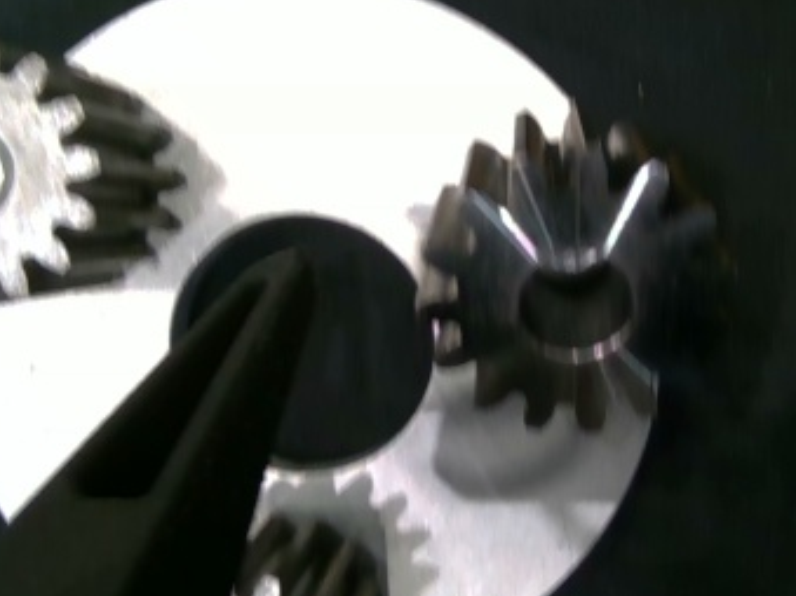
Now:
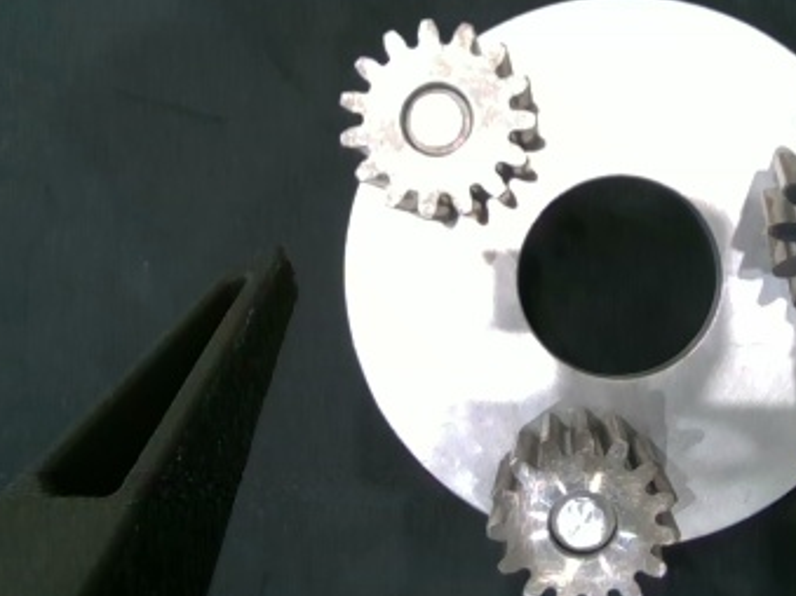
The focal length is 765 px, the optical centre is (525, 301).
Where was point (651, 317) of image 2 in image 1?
[359, 387]
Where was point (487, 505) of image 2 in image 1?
out of view
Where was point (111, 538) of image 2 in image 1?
on the gripper
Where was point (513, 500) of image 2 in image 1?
out of view
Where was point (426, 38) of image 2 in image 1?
out of view
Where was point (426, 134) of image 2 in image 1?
out of view
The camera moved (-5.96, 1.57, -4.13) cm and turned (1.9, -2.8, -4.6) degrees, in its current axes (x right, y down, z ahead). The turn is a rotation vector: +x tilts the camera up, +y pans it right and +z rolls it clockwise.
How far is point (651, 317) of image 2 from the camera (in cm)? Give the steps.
Match in image 1: (359, 387)
Lens distortion: small
With the camera's turn undone = (359, 387) rotated by (-1.9, 2.8, 4.6) degrees = (390, 400)
Disparity in x = 390 − 651 = -261 px
Pixels from centre = 390 − 525 = -135 px
Depth = (focal length × move right − pixels from centre × move ahead) ÷ disparity = (765 × (-5.96) − (-135) × (-4.13)) ÷ (-261) = (-4559.4 − 557.55) ÷ (-261) = -5116.95 ÷ (-261) = 19.6 cm
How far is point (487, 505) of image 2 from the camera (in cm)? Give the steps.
Match in image 1: out of view, so can't triangulate
Estimated depth ≈ 19.6 cm
